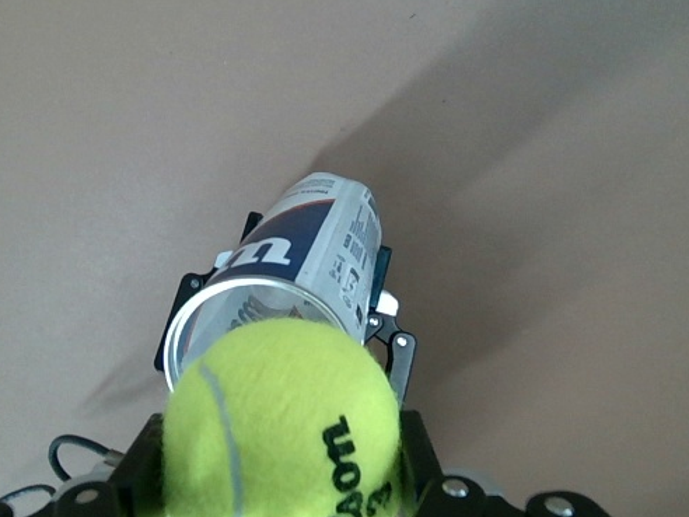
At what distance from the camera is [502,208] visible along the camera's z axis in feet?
1.259

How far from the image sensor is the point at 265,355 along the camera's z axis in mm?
134

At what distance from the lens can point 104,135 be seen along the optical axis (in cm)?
38.2

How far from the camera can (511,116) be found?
35.9 centimetres

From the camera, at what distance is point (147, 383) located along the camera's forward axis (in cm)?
46.2

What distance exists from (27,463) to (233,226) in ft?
1.075

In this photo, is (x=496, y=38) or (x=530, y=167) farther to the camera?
(x=530, y=167)

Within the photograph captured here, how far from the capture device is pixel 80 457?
47.1 cm

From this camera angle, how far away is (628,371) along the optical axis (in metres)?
0.428

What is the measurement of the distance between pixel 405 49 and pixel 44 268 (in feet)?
1.071

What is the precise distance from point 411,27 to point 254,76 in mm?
108

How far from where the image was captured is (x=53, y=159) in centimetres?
39.1

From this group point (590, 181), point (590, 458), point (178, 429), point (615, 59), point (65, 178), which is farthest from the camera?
point (590, 458)

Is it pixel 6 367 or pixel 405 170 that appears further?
pixel 6 367

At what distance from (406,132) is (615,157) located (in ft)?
0.457

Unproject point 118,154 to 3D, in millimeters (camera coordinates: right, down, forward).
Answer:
(-166, -76, 387)

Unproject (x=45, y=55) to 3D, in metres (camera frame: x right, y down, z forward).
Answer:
(-0.209, -0.142, 0.361)

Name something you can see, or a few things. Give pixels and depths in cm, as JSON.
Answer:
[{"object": "can", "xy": [315, 248], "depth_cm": 21.5}, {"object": "tennis ball", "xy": [282, 447], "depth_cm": 12.3}]
